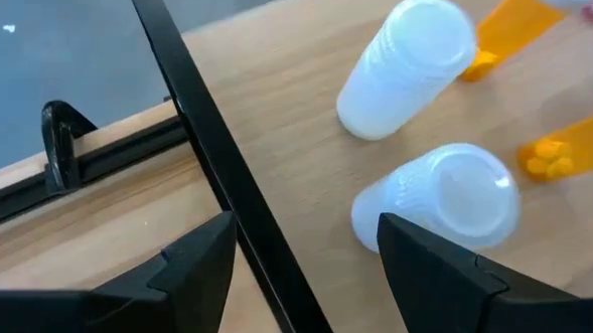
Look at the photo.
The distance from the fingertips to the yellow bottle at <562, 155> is 12.9 centimetres.
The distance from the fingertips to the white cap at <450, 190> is 4.4 centimetres.
